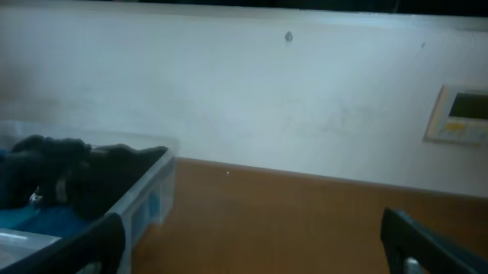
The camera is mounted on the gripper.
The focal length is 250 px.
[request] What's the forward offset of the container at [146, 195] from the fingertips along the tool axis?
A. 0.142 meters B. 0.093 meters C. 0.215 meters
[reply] C
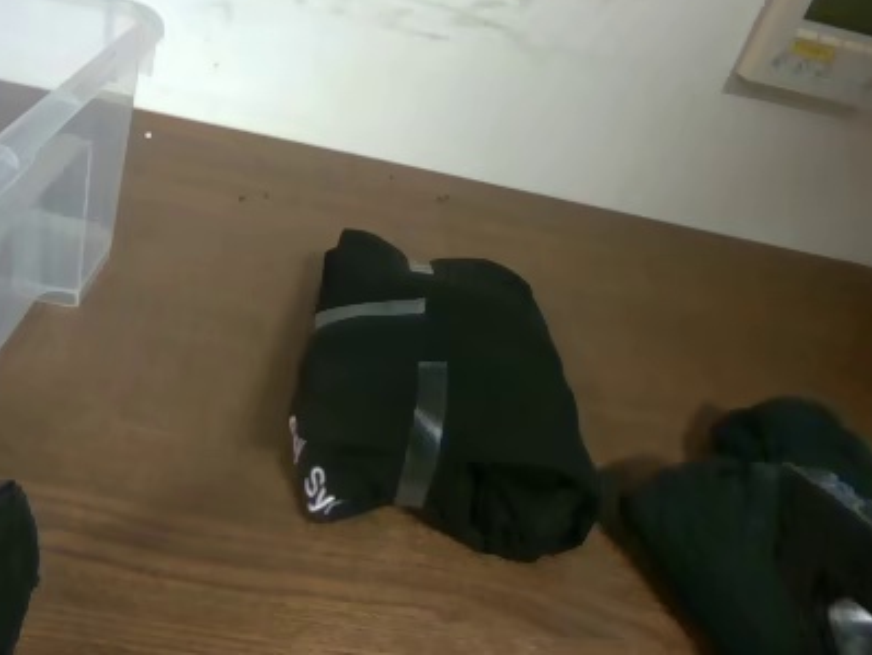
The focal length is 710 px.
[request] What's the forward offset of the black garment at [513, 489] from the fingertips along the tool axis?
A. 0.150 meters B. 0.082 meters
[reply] A
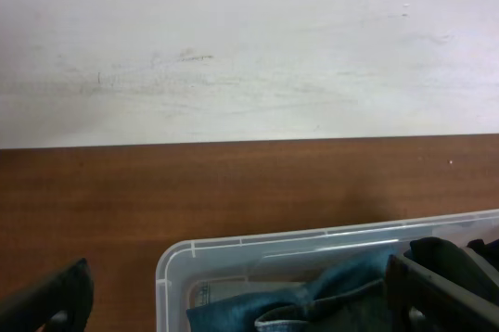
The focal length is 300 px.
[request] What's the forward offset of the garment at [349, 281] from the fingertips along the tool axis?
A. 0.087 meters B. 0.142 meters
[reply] B
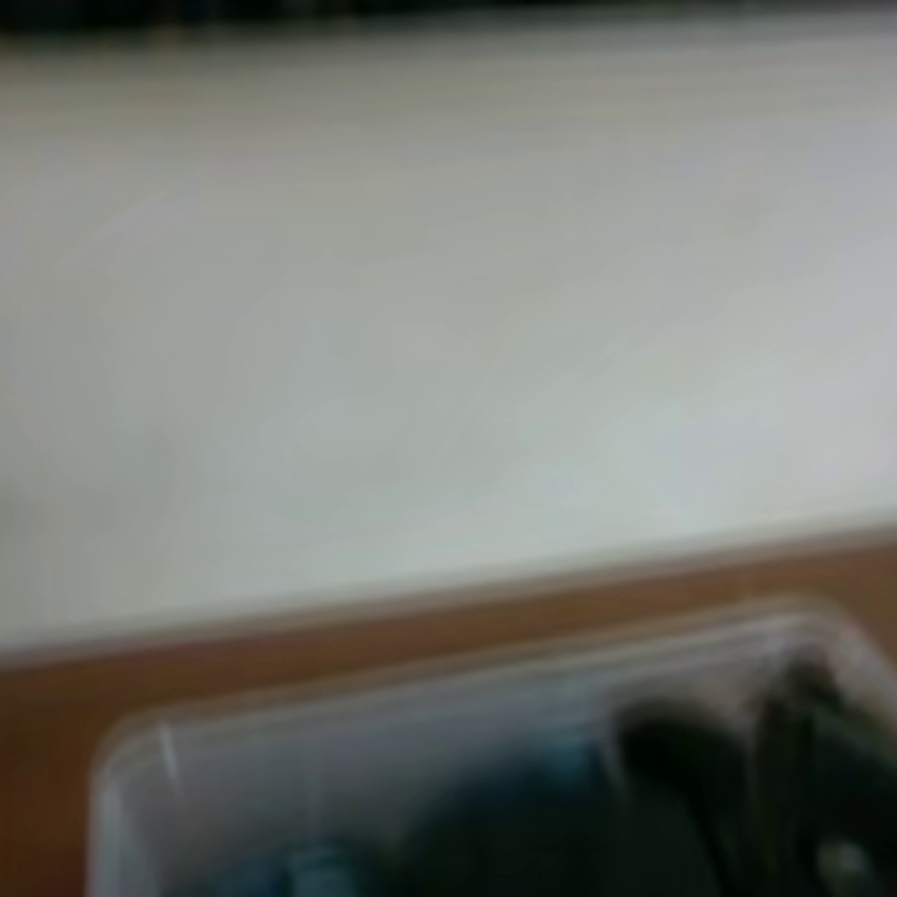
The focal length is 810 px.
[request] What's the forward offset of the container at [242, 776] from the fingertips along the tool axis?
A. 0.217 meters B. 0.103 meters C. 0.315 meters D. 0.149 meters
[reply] A
